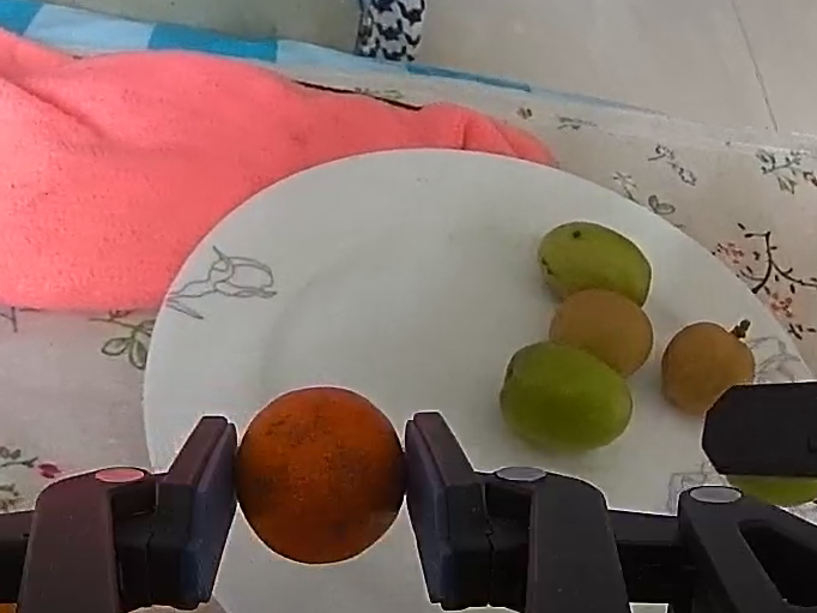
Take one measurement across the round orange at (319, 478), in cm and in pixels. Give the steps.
Actual size ≈ 2.9 cm
Edges: (319, 386), (319, 565)
Apparent size = 565 - 386 = 179 px
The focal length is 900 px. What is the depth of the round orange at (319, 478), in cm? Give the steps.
Distance from the camera = focal length × actual size / apparent size = 900 × 2.9 / 179 = 14.6 cm
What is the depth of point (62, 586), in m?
0.078
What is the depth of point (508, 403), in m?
0.235
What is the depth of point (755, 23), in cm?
123.3
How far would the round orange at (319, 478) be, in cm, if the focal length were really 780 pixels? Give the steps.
Distance from the camera = focal length × actual size / apparent size = 780 × 2.9 / 179 = 12.6 cm
